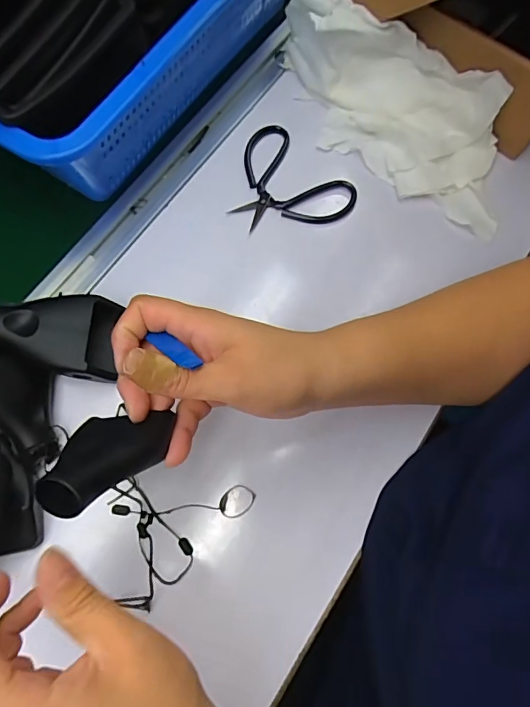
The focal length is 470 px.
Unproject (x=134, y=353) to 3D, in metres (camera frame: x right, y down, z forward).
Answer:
(-0.066, 0.000, 0.238)

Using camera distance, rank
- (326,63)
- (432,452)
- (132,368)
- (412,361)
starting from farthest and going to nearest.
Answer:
(326,63)
(432,452)
(412,361)
(132,368)

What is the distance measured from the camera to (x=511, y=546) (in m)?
0.221

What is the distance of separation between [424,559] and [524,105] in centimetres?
38.1

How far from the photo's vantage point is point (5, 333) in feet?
1.131

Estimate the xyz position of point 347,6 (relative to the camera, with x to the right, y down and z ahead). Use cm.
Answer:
(7.0, -29.5, 40.1)

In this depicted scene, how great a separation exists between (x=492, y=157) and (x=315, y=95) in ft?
0.595

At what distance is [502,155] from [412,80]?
0.112 m

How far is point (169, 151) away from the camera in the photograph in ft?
1.486

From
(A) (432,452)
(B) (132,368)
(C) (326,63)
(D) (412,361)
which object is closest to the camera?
(B) (132,368)

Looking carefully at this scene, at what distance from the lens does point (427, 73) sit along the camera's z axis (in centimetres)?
43.6

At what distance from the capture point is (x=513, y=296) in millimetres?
327

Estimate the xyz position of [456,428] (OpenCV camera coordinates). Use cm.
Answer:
(14.1, 5.5, 34.6)

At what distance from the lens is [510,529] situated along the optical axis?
0.227 metres

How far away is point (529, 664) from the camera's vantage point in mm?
182

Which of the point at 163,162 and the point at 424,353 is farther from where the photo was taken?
the point at 163,162

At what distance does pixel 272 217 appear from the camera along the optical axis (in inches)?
17.03

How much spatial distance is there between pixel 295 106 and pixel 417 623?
452 mm

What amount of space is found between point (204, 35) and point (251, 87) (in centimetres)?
11.0

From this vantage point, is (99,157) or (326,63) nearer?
(99,157)

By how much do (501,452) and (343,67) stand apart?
36.7 centimetres

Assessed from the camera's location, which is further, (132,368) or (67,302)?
(67,302)

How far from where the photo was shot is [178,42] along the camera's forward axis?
1.160ft
